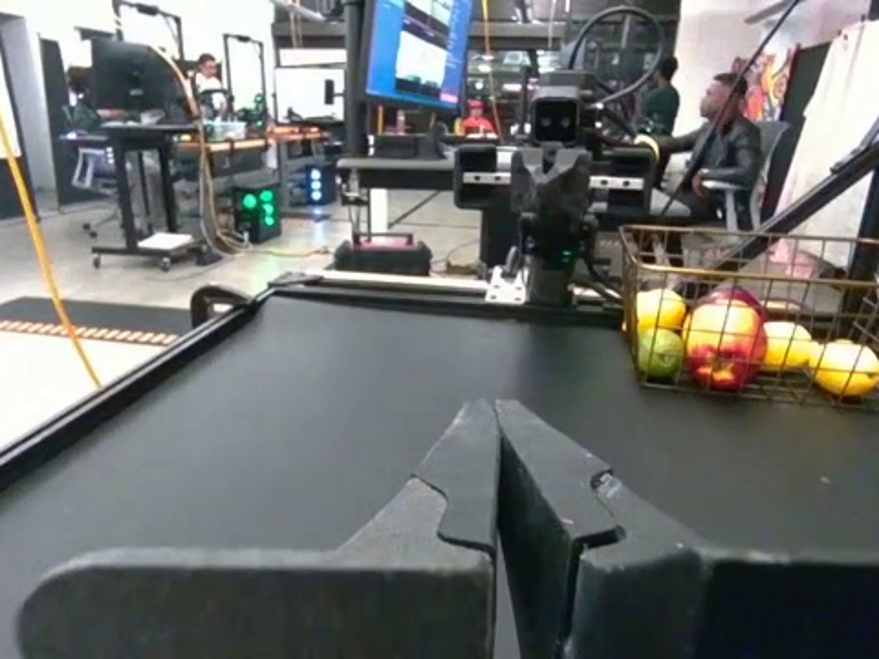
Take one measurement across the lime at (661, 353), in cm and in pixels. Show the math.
True span ≈ 4.4 cm
Opposite edges: (638, 353), (683, 353)
Span in pixels = 683 - 638 = 45 px
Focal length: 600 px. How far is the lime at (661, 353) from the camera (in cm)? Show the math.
Distance = focal length * true span / span in pixels = 600 * 4.4 / 45 = 58.7 cm
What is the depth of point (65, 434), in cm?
42.2
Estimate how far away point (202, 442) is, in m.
0.426
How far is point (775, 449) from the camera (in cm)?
44.5
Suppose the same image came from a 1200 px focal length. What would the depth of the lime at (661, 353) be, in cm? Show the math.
Distance = focal length * true span / span in pixels = 1200 * 4.4 / 45 = 117.3 cm
